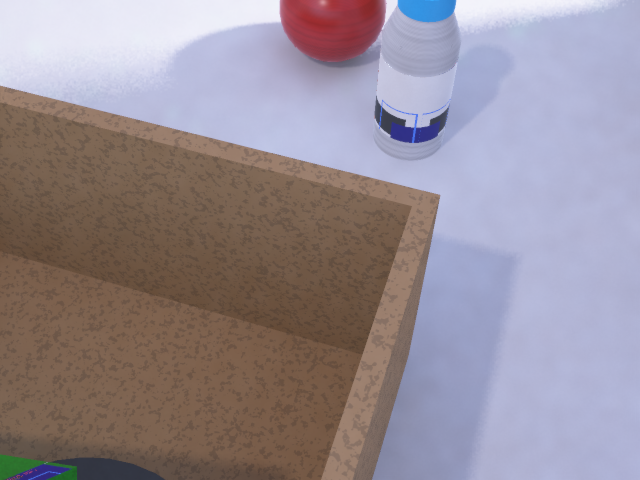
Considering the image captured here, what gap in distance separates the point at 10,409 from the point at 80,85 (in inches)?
8.90

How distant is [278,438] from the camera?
1.284ft

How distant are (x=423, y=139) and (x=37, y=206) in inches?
8.48

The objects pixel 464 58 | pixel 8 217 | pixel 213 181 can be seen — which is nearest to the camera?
pixel 213 181

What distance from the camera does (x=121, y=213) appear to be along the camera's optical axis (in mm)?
390

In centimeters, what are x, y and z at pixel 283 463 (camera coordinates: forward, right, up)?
(38.4, -1.6, -10.0)

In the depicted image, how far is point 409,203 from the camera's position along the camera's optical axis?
326mm

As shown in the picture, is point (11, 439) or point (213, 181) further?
point (11, 439)

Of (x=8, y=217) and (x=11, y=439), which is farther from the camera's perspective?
(x=8, y=217)

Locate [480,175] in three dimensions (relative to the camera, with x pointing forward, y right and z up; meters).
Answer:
(0.499, 0.093, 0.038)

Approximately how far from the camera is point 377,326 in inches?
11.49

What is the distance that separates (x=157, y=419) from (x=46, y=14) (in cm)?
32.0

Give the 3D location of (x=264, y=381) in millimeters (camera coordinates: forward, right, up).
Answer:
(409, -26, -67)

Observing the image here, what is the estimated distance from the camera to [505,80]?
0.551 meters

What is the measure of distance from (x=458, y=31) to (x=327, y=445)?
0.223 m

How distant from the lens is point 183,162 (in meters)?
0.348

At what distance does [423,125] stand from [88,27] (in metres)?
0.245

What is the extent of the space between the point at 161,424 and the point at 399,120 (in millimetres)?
211

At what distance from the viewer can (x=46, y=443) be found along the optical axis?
1.272 ft

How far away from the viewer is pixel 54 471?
23.8 cm

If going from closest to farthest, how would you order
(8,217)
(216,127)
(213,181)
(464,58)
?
1. (213,181)
2. (8,217)
3. (216,127)
4. (464,58)

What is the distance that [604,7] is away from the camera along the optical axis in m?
0.599

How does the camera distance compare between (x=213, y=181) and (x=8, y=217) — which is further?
(x=8, y=217)
